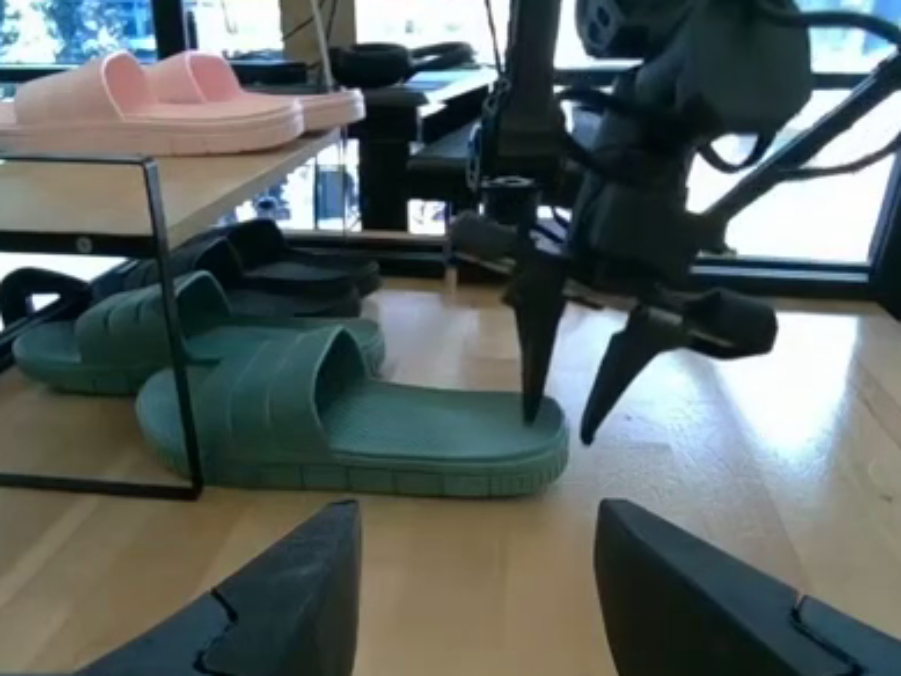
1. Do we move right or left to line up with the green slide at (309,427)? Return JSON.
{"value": "left"}
